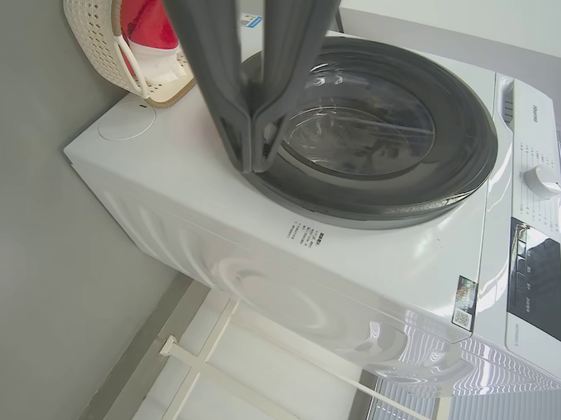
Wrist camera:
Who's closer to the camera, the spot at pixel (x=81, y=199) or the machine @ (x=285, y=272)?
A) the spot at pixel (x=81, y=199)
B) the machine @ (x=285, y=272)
B
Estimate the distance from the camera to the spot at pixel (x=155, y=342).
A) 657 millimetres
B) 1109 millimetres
B
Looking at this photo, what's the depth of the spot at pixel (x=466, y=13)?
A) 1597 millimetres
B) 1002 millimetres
A
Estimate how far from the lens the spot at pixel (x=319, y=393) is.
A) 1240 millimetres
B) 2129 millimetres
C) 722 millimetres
A
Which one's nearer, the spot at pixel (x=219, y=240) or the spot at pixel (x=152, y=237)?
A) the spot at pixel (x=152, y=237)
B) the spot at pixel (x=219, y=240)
B
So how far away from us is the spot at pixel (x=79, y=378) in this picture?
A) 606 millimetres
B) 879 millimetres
B
